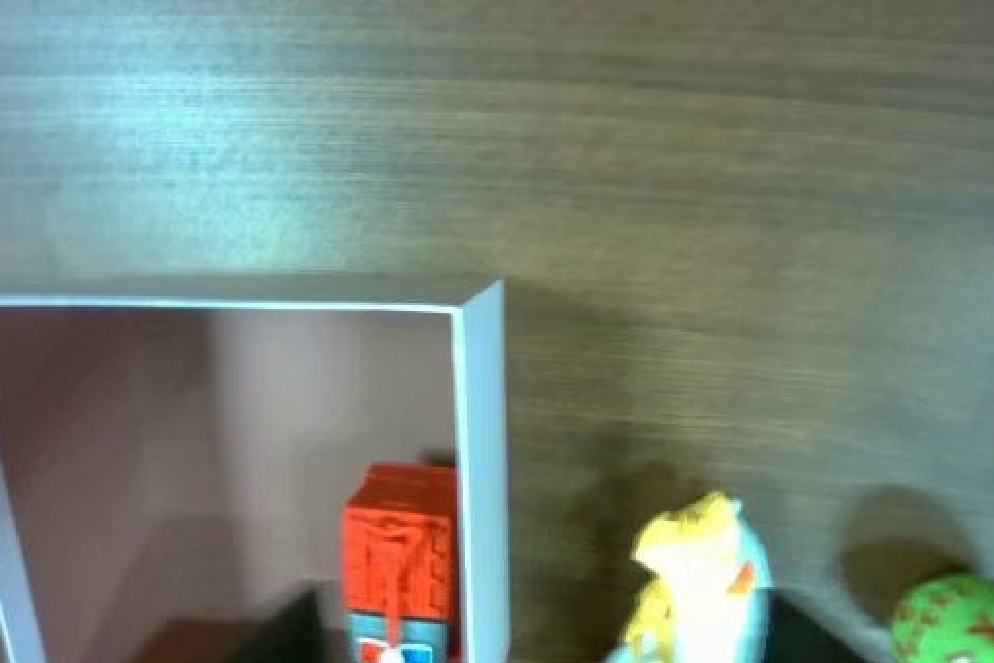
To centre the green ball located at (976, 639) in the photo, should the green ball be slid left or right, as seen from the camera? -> Left
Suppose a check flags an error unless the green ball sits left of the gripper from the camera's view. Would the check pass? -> No
